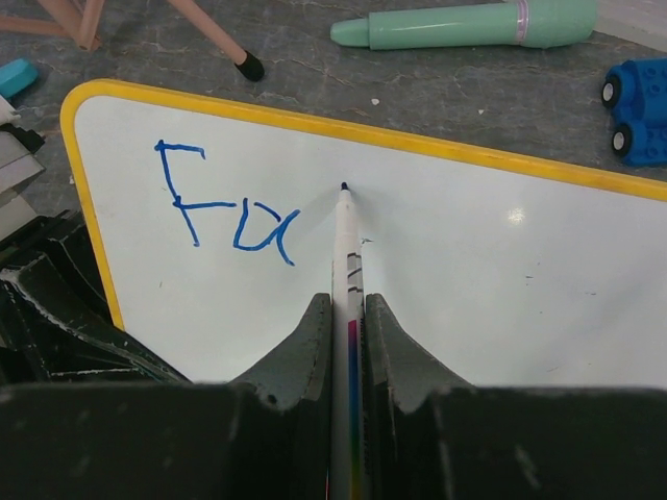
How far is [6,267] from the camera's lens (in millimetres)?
228

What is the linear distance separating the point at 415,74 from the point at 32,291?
0.35m

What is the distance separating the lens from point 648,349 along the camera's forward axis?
19.1 cm

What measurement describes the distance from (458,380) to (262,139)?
131 mm

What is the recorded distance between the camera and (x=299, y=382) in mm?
78

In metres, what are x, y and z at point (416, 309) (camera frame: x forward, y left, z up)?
(0.209, -0.039, -0.028)

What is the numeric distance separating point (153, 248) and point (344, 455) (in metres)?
0.17

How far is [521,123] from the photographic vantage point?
402 millimetres

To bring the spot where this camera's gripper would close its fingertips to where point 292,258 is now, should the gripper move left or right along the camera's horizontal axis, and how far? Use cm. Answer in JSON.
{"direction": "left", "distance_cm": 2.5}

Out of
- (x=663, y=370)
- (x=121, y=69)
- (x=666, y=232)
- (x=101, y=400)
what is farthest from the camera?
(x=121, y=69)

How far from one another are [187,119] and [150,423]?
0.553 ft

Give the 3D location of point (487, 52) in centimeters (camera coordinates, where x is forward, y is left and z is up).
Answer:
(42.0, -14.7, 18.8)

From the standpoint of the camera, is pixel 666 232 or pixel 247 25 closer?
pixel 666 232

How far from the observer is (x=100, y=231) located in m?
0.23

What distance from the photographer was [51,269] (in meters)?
0.24

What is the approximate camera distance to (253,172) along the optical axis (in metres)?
0.19

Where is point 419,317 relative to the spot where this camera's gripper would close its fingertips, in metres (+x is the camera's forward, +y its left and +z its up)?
(0.062, -0.034, -0.014)

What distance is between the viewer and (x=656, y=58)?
40.7 centimetres

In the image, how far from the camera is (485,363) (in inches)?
8.58

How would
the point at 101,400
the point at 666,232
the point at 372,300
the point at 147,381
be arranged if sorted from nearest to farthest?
the point at 101,400
the point at 372,300
the point at 666,232
the point at 147,381

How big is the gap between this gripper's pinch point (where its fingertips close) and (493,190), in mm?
70

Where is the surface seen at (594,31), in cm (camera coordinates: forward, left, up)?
(41.8, -25.1, 21.0)

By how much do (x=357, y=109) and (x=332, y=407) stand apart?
35.7cm

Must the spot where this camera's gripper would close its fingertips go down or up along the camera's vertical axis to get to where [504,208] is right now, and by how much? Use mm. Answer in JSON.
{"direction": "up", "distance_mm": 34}

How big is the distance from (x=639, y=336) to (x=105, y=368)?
0.942ft

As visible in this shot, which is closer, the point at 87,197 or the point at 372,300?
the point at 372,300

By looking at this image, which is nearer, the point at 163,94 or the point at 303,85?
the point at 163,94
